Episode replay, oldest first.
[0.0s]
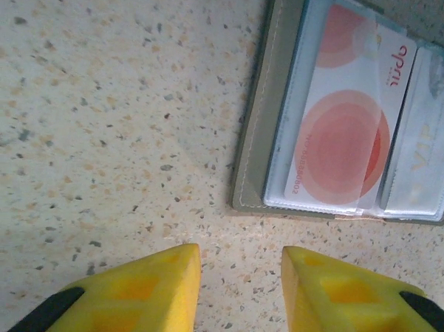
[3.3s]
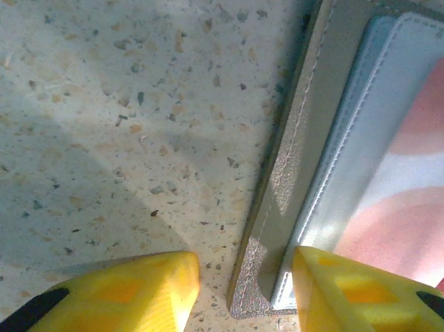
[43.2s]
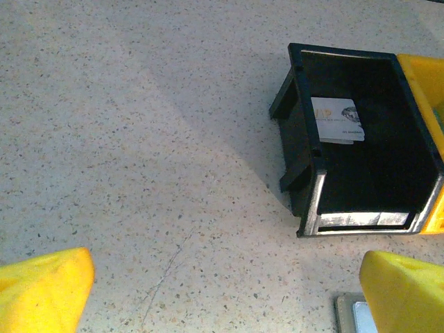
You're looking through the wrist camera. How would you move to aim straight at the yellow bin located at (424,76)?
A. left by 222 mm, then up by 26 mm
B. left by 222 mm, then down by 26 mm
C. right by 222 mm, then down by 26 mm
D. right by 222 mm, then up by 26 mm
D
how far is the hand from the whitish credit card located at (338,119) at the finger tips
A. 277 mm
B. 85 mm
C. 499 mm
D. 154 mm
A
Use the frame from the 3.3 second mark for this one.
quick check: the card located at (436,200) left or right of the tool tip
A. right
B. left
A
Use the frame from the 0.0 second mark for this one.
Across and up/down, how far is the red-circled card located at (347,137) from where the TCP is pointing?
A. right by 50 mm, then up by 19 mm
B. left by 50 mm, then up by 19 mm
A
